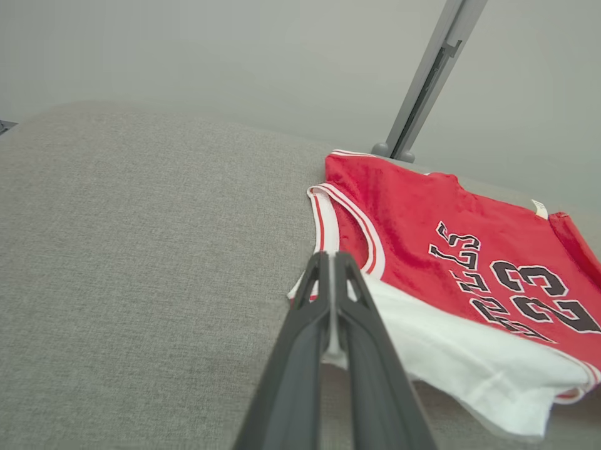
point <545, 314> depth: 27 cm
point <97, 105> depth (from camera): 44 cm
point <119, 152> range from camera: 35 cm
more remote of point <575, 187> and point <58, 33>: point <575, 187>
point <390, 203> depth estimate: 31 cm
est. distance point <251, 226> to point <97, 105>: 31 cm
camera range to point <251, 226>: 30 cm
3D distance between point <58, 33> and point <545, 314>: 98 cm
